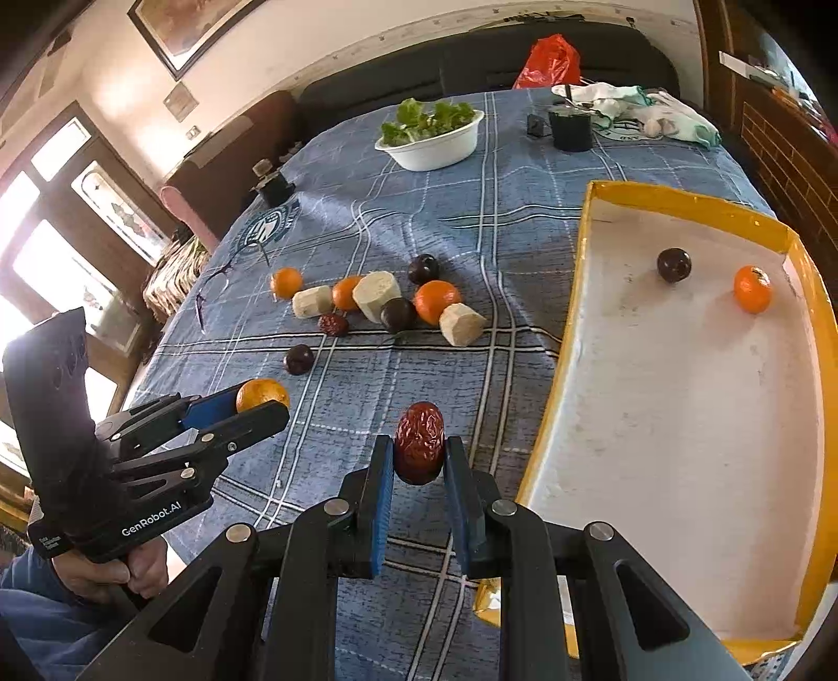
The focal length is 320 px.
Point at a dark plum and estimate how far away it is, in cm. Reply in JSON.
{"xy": [673, 265], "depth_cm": 16.9}
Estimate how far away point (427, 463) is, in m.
0.111
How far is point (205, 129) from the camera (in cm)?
159.4
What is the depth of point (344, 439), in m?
0.236
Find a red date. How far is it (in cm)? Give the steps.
Location: (419, 443)
Edge pixels: (417, 486), (421, 401)
Apparent size = sqrt((421 - 417)**2 + (486 - 401)**2) = 85 px
Physical size ~ 3.2 cm
Depth = focal length * physical size / apparent size = 320 * 3.2 / 85 = 12.0 cm
